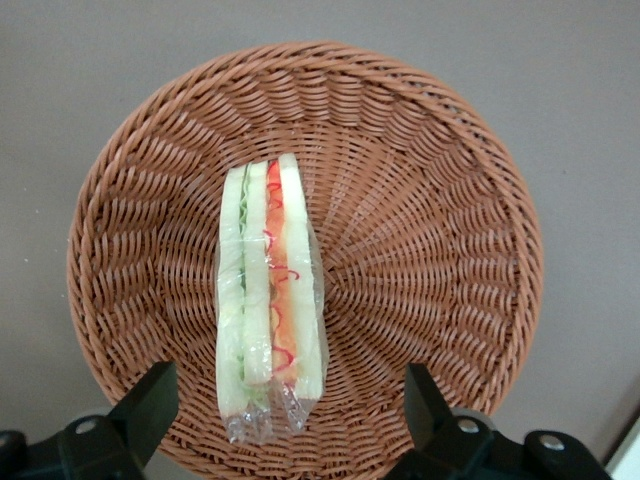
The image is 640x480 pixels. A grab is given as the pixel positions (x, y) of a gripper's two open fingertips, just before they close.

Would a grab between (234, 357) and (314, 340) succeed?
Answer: No

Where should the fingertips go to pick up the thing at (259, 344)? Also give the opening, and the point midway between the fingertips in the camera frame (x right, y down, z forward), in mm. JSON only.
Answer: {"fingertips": [[195, 302], [339, 395]], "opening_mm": 87, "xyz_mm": [-27, 52, 194]}

